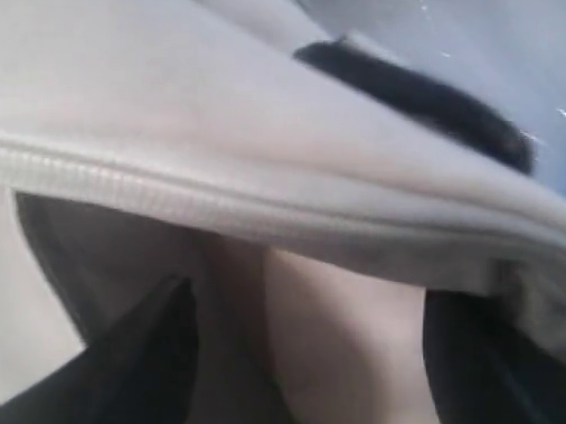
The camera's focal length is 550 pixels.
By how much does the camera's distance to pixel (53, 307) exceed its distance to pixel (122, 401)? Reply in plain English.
I'd say 0.112 meters.

